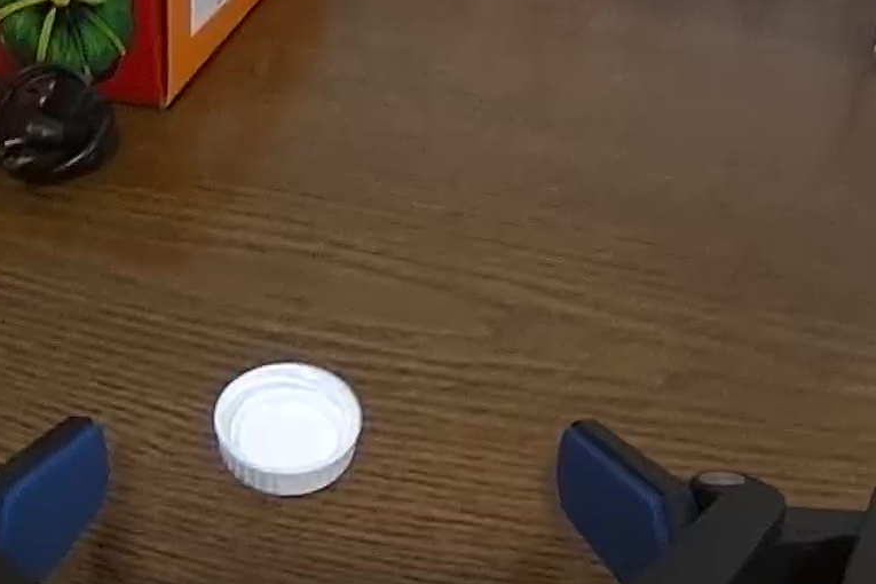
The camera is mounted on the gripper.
Measured across, the little white cap near [287, 424] comes to 3.0 cm.
The little white cap near [287, 424] is at a depth of 17.2 cm.
